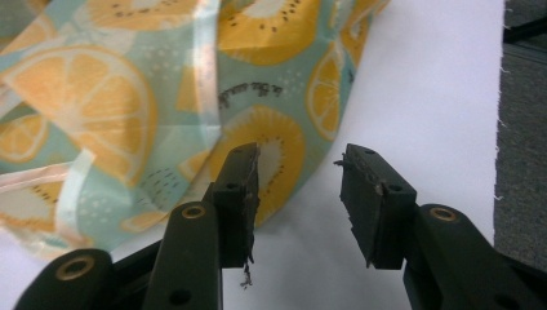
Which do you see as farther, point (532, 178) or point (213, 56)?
point (532, 178)

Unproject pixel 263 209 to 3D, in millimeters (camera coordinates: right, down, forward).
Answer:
(-4, 23, 116)

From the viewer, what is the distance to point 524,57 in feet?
3.277

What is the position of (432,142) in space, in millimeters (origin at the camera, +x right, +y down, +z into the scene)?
(88, -7, 154)

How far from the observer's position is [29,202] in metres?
0.105

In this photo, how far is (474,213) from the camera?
13.6cm

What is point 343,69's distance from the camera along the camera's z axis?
131mm

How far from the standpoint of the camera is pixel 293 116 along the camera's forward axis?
12.1 centimetres

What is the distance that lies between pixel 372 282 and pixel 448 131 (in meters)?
0.095

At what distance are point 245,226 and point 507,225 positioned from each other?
0.932 m

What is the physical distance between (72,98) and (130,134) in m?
0.019

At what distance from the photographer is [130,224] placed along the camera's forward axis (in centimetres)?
9.9

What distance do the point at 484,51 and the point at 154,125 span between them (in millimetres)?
210

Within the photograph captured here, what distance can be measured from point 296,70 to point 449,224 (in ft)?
0.255

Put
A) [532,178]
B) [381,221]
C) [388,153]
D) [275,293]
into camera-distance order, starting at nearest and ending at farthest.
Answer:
[381,221]
[275,293]
[388,153]
[532,178]

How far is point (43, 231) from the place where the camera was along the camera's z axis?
12.1 cm

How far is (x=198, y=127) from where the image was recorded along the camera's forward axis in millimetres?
102

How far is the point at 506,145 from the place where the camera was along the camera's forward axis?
84.4 centimetres

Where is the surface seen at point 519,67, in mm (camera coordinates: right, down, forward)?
(865, -305, 979)

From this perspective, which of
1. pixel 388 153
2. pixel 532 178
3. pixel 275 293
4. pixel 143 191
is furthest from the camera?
pixel 532 178

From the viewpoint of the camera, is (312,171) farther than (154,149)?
Yes

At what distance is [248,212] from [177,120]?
0.045 meters
